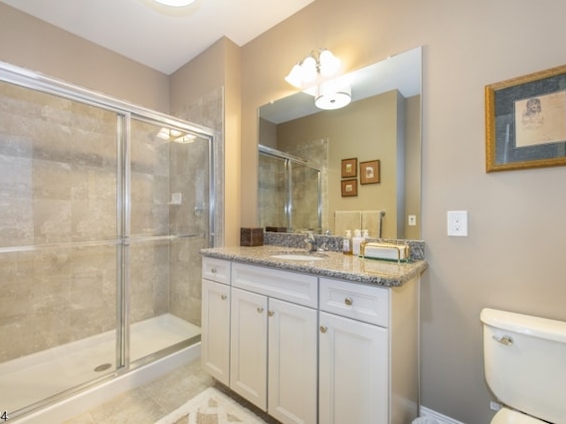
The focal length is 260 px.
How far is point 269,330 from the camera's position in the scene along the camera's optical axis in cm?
137

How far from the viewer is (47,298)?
2.00 m

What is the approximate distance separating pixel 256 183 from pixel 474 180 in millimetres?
1472

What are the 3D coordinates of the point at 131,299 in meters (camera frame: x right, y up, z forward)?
(-1.47, -0.85, 2.45)

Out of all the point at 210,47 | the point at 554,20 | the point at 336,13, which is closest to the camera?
the point at 554,20

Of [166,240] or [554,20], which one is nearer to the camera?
[554,20]

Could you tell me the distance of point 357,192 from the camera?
1683 millimetres

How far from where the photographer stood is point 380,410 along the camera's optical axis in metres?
1.04

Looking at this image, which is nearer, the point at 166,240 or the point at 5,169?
the point at 5,169

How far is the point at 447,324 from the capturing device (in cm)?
136

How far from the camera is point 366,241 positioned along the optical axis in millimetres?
1556

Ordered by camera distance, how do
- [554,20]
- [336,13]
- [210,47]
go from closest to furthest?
[554,20], [336,13], [210,47]

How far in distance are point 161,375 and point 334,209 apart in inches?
68.3

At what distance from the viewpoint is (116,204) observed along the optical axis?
197cm

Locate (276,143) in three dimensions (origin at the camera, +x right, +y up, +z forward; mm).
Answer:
(-62, 565, 2126)

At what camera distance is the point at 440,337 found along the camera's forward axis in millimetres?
1374

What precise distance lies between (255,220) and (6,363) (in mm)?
2057

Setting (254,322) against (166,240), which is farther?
(166,240)

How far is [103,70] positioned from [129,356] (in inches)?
95.6

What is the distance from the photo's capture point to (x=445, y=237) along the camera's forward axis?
1.36 meters

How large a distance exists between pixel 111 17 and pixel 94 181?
4.28 ft

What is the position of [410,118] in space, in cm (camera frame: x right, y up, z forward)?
(71, 52, 148)

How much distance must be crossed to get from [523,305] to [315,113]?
156cm
